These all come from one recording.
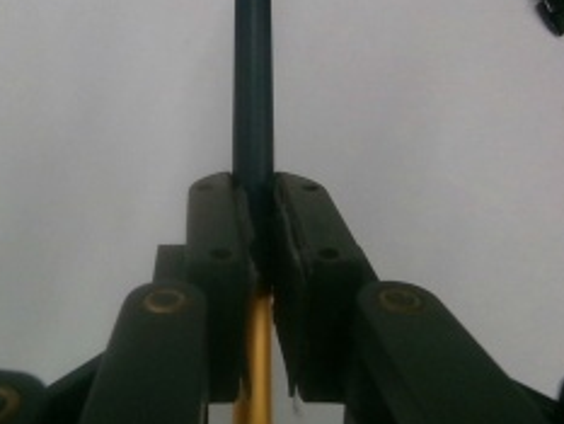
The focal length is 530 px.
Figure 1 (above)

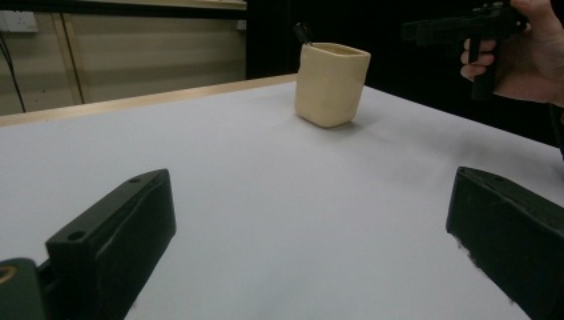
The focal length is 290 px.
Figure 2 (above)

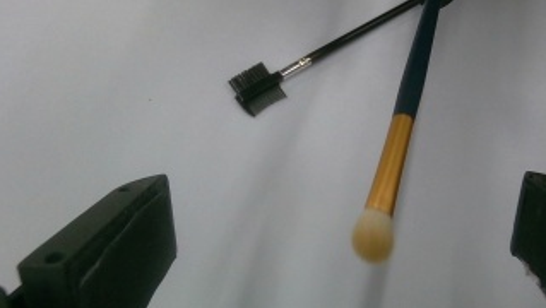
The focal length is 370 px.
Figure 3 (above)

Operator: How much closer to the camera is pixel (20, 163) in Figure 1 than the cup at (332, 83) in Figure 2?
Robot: 25.4 cm.
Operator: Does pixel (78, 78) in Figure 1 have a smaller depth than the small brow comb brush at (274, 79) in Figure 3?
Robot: Yes.
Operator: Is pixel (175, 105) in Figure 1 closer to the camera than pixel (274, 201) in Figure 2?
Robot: Yes.
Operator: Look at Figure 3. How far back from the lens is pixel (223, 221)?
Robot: About 18.2 cm.
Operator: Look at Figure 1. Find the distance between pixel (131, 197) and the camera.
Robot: About 15.4 cm.
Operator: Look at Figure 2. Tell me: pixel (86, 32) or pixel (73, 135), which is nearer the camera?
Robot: Pixel (73, 135).
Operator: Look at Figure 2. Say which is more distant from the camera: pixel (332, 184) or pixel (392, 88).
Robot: Pixel (392, 88).
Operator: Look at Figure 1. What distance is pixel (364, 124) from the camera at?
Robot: About 18.2 cm.
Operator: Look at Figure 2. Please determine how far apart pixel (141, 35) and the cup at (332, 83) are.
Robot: About 133.9 cm.
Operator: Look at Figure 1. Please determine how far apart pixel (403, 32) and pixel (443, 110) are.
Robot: About 3.2 cm.
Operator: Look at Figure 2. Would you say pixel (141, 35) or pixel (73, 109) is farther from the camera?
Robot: Pixel (141, 35).
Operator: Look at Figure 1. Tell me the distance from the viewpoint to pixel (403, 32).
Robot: About 19.5 cm.
